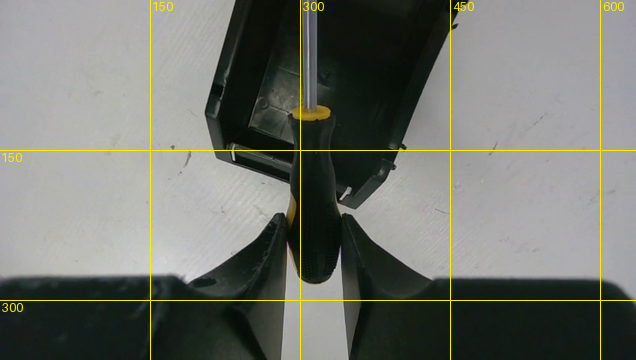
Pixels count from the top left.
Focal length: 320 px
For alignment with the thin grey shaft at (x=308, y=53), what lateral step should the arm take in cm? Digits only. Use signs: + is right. -0.2
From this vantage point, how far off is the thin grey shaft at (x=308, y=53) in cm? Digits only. 11.4
